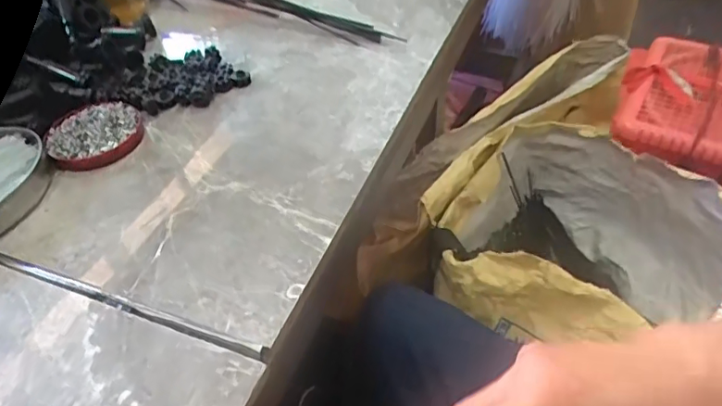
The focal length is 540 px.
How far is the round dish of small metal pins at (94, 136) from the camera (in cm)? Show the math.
Opposite edges: (46, 152), (143, 120)
Actual size ~ 9.2 cm
Size in the image = sqrt((143 - 46)**2 + (152 - 120)**2) = 102 px
Distance = focal length * actual size / size in the image = 540 * 9.2 / 102 = 48.7 cm
